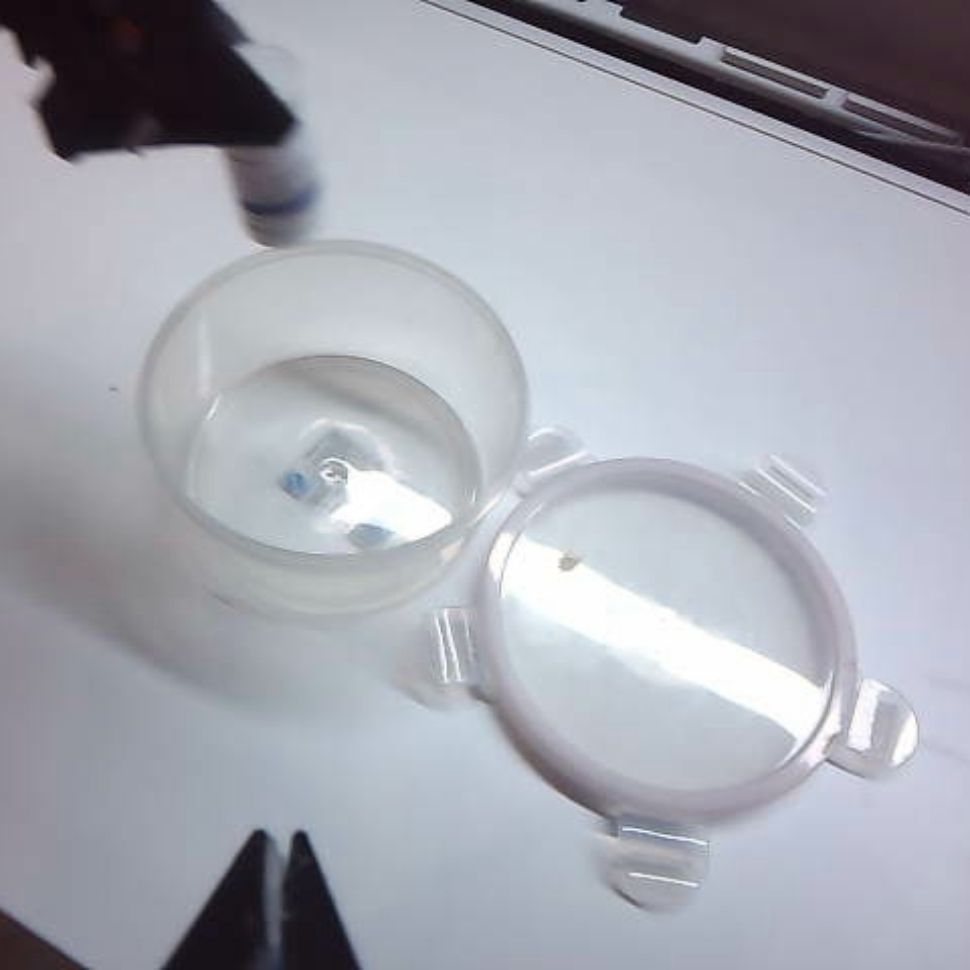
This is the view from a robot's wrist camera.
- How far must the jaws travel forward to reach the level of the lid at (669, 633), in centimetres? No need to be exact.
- The lid at (669, 633) is 24 centimetres ahead.
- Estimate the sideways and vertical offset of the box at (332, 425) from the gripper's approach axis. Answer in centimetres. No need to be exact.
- The gripper should go 1 centimetre left and 13 centimetres down.
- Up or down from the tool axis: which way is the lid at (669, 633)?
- For pointing at the lid at (669, 633), the required vertical shift in the gripper's own frame is down.
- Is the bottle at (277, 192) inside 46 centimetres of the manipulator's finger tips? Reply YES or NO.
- YES
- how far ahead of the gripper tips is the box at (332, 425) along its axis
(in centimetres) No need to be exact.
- The box at (332, 425) is 33 centimetres ahead.
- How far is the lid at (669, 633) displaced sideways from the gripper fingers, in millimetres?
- My estimate is 137 millimetres right.
